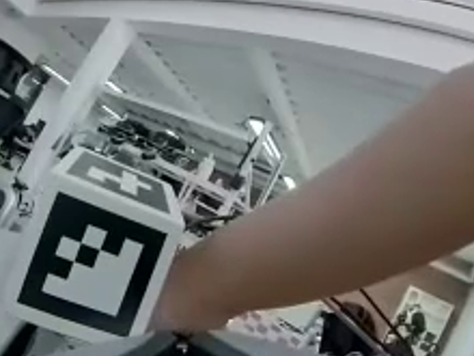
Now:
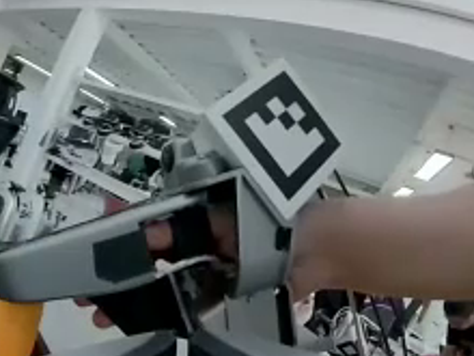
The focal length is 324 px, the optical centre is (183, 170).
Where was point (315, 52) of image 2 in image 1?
[338, 76]
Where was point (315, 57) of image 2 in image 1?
[338, 81]
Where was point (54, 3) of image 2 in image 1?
[85, 12]
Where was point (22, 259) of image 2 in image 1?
moved
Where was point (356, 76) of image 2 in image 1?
[381, 109]
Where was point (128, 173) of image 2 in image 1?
hidden
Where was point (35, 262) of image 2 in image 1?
moved
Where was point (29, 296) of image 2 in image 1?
moved
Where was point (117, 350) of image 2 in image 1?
on the gripper
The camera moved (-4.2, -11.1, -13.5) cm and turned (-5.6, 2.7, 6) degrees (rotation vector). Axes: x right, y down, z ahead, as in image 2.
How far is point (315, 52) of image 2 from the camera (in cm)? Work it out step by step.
Same point in image 1: (338, 76)
Lens distortion: too large to triangulate
Depth ≈ 295.4 cm
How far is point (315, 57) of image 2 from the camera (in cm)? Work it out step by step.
Same point in image 1: (338, 81)
Lens distortion: too large to triangulate
Depth ≈ 300.9 cm
